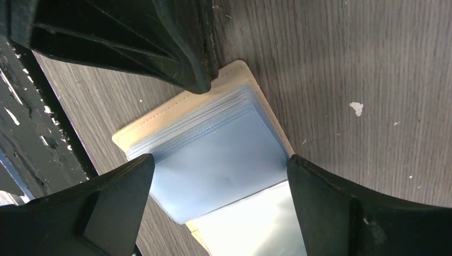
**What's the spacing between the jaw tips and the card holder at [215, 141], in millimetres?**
16 mm

